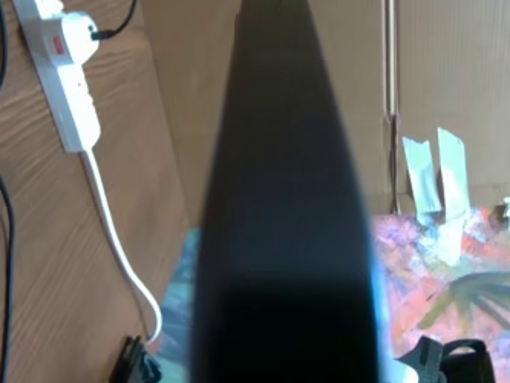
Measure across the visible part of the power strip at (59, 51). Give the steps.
Physical size ≈ 6.5 cm
Endpoints: (34, 61), (94, 40)
Size in the image = √((94 − 34)² + (61 − 40)²) = 64 px
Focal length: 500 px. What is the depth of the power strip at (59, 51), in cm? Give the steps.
Depth = focal length × physical size / size in the image = 500 × 6.5 / 64 = 50.8 cm
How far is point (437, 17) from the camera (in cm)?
88.3
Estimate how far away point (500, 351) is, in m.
1.235
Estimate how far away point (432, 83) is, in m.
0.936
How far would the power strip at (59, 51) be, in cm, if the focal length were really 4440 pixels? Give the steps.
Depth = focal length × physical size / size in the image = 4440 × 6.5 / 64 = 450.9 cm
